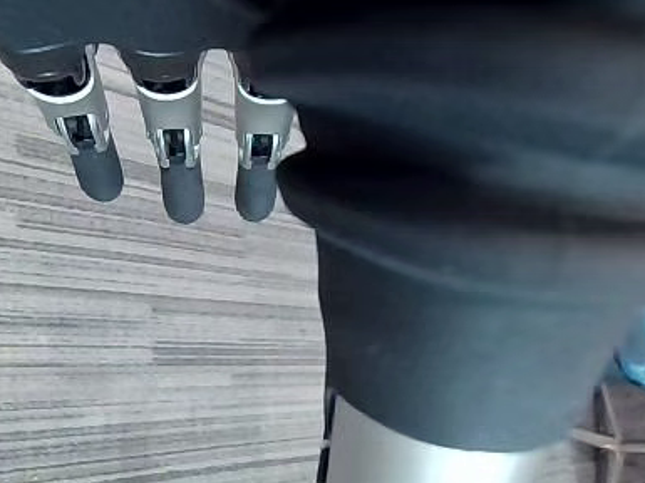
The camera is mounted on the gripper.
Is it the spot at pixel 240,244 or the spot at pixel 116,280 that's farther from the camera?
The spot at pixel 240,244
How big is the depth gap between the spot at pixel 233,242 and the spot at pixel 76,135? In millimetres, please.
583 mm
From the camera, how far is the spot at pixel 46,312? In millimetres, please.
535 mm
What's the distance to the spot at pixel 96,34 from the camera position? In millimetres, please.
85 mm
